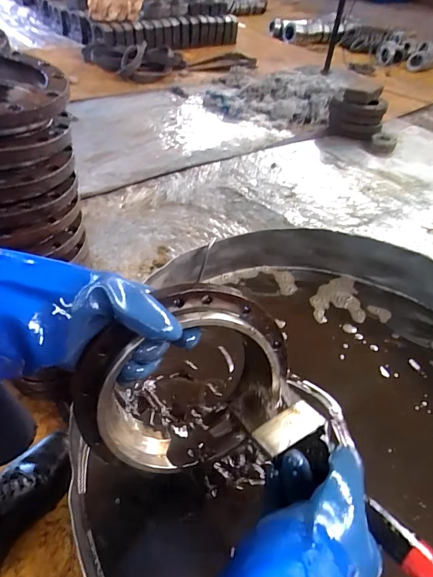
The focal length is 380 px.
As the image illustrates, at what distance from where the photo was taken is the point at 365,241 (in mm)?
590

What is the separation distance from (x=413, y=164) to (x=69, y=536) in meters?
1.683

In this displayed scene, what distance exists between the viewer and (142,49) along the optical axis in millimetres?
2143

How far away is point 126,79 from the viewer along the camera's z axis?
2132 mm

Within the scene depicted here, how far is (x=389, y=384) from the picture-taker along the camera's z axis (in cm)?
50.4

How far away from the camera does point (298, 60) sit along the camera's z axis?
8.010 feet

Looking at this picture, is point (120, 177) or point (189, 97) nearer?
point (120, 177)

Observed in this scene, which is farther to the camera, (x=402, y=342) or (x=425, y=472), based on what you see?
(x=402, y=342)

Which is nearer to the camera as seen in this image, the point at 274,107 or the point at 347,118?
the point at 347,118

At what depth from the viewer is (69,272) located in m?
0.315

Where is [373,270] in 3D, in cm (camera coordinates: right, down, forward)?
(25.6, -2.9, 61.4)

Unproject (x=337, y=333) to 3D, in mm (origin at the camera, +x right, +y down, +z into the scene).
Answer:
(180, 68, 560)

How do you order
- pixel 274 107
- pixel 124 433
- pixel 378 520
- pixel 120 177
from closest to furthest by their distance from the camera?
pixel 378 520 → pixel 124 433 → pixel 120 177 → pixel 274 107

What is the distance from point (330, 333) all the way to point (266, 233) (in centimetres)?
17.8

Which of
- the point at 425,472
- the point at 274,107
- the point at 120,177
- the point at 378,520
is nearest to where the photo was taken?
the point at 378,520

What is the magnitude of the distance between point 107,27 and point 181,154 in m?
1.461

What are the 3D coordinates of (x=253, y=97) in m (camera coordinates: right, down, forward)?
(0.180, -0.939, 1.850)

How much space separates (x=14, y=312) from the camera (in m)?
0.292

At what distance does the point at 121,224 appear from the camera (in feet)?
3.884

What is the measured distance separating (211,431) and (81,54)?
8.641 ft

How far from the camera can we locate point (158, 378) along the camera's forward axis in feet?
1.608

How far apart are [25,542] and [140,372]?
1.788 ft

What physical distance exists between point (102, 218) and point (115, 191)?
11.9cm
